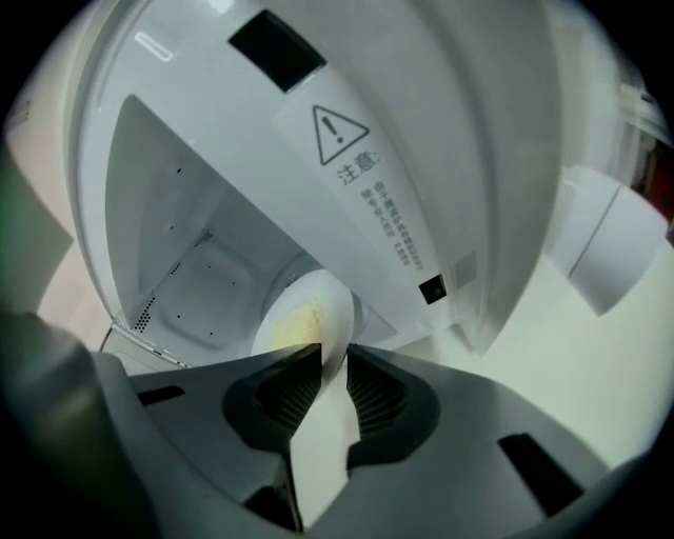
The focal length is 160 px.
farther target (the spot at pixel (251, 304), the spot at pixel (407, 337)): the spot at pixel (251, 304)
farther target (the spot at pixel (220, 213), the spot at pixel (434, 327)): the spot at pixel (220, 213)
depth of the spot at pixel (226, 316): 27.5 cm
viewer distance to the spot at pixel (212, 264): 30.1 cm
